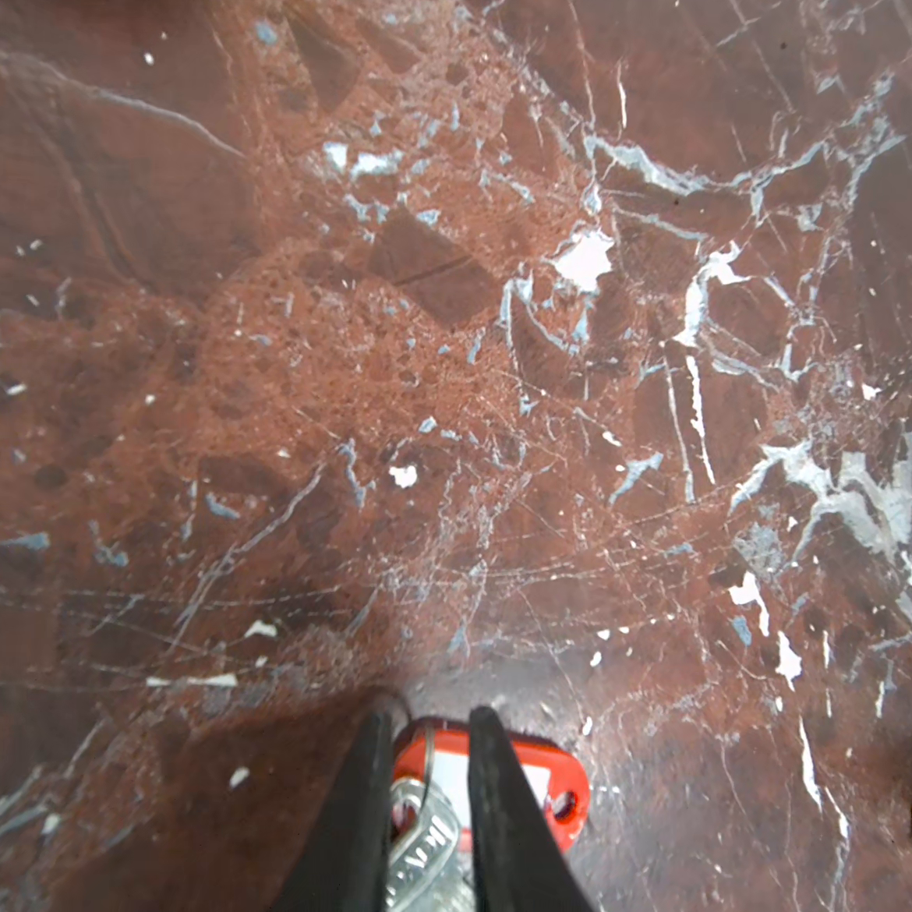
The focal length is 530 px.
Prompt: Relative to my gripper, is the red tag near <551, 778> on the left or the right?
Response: right

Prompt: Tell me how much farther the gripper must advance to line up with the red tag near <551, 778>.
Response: 0.014 m

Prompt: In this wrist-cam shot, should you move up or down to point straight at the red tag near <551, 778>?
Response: down

